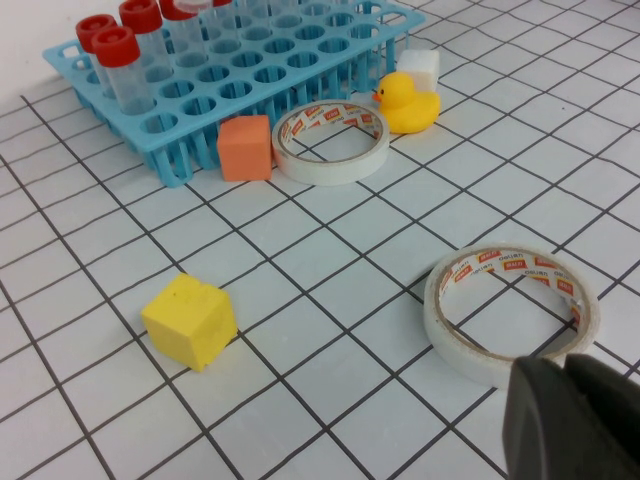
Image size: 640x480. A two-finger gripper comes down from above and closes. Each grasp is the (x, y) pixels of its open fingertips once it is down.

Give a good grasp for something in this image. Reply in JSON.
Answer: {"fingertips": [[140, 358], [243, 309]]}

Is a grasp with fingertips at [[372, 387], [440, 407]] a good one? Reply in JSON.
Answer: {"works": false, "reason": "misses"}

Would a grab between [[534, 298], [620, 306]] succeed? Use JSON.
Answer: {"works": true}

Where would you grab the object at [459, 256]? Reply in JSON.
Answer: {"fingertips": [[408, 288], [468, 302]]}

